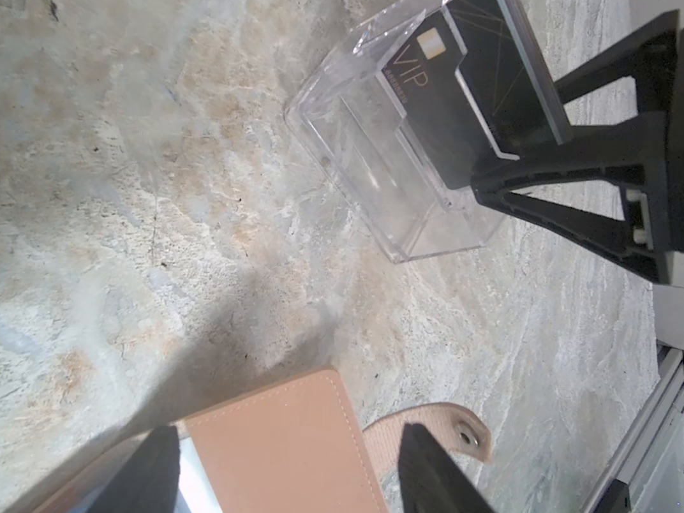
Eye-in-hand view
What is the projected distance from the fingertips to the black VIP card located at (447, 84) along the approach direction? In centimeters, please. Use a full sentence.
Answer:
Depth-wise, along the approach, the black VIP card located at (447, 84) lies in front of the fingers by 11.8 centimeters.
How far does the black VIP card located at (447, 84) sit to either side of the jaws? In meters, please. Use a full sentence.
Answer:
To line the gripper up with the black VIP card located at (447, 84), it needs to move 0.065 meters right.
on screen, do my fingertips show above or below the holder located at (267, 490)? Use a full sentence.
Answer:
The fingertips appear above the holder located at (267, 490) in the photo.
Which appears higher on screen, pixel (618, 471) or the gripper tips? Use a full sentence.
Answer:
The gripper tips are higher in the photo.
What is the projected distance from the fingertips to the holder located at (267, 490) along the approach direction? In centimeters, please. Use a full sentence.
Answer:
The gripper's remaining advance to be level with the holder located at (267, 490) is 3.8 centimeters.
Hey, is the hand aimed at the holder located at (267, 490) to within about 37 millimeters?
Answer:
No.
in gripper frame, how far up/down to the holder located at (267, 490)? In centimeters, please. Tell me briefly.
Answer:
It's 8.3 centimeters down in the gripper's frame.
